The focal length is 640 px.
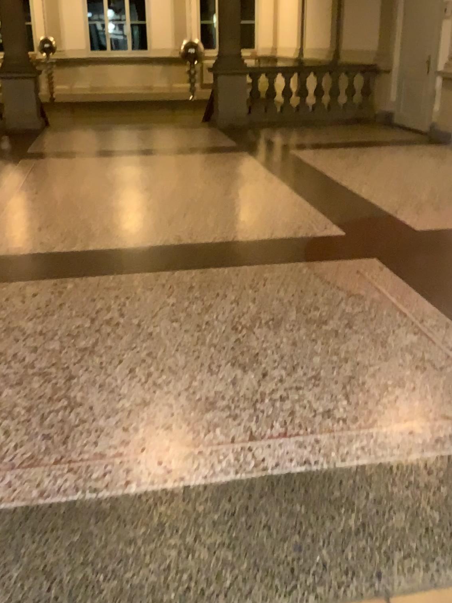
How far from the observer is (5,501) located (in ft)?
6.69

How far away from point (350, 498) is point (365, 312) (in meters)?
1.47

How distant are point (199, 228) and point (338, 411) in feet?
8.52

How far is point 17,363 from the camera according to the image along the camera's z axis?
2.87 m

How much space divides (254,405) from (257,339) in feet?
1.93

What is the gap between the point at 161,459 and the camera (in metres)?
2.22

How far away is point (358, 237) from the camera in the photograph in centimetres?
453

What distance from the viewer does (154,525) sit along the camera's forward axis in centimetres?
192

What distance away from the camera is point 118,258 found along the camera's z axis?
4069 millimetres

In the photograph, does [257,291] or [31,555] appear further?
[257,291]

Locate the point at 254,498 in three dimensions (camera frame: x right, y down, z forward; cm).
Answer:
(9, 61, 203)

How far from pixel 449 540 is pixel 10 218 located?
4.01 metres

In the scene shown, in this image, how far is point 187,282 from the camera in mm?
3764

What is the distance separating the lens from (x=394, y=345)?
2990 mm

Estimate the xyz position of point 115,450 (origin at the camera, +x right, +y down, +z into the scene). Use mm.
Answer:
(-384, 519, 2264)

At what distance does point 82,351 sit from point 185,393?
62 centimetres

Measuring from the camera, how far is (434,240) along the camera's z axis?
442 cm

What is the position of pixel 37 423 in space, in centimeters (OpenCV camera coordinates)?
(-71, 46, 243)

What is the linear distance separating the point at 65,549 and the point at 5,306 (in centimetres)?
191
